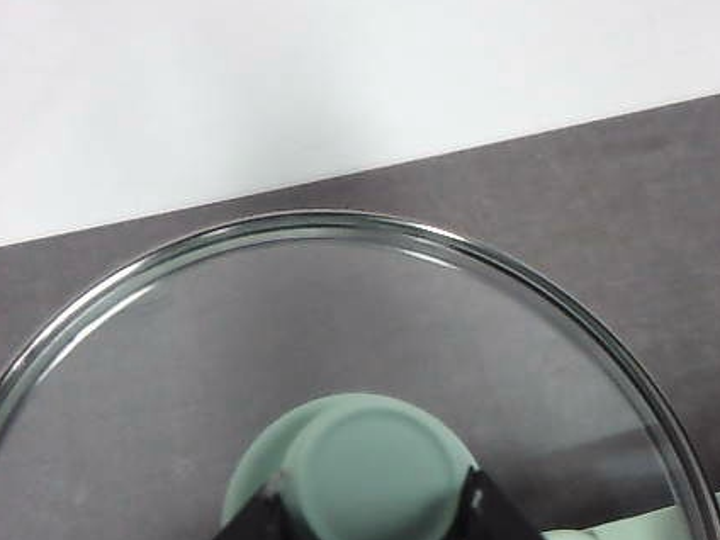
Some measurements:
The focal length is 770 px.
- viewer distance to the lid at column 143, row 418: 456 millimeters
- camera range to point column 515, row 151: 619 millimeters
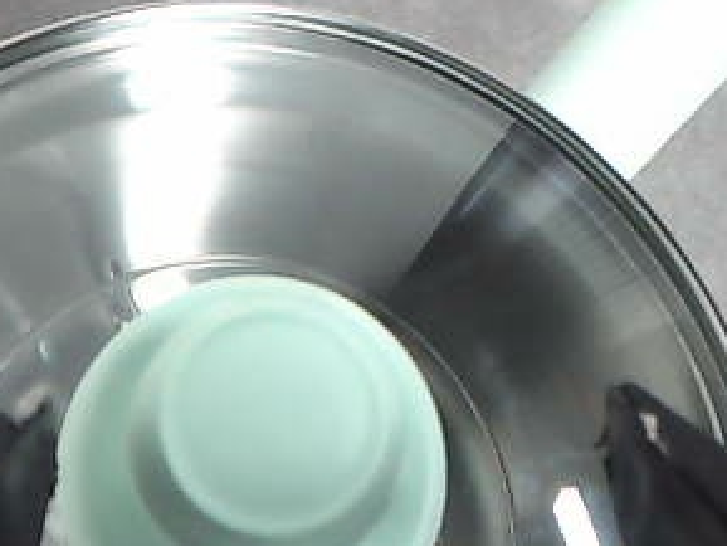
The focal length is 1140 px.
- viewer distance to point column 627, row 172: 231 millimeters
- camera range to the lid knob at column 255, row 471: 126 millimeters
